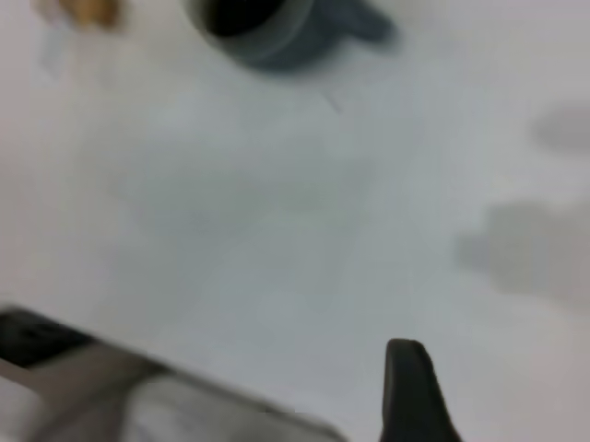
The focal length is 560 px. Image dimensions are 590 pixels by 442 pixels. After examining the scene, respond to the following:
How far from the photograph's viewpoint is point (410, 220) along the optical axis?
15.21 inches

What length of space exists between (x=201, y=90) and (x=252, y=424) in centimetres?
26.8

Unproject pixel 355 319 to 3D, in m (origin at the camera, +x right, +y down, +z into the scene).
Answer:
(0.047, 0.069, 0.407)

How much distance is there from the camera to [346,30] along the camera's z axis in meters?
0.395

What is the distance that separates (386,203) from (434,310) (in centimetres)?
8.0

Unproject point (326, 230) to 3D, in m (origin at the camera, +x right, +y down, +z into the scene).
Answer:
(0.027, 0.004, 0.410)

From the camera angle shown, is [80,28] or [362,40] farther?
[80,28]

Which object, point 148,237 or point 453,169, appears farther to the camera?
point 148,237

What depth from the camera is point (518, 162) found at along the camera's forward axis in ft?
1.176

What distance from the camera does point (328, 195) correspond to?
1.340 feet

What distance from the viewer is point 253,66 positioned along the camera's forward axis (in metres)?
0.429

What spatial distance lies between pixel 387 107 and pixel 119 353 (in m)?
0.344

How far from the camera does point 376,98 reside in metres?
0.391

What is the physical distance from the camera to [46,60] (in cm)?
50.4

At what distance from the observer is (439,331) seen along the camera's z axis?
38.5cm

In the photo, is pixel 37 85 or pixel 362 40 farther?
pixel 37 85

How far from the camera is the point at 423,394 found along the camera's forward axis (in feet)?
0.325

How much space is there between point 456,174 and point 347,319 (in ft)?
0.424

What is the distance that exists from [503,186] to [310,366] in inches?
7.45

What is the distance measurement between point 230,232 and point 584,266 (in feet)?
0.818

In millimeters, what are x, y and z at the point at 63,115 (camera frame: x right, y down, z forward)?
(-202, -98, 503)
